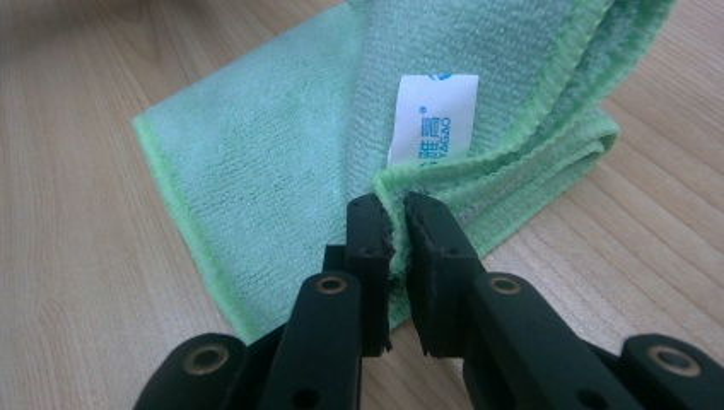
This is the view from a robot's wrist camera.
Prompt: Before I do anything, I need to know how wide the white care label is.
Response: approx. 2 centimetres

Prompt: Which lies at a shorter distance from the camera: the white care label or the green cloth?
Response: the white care label

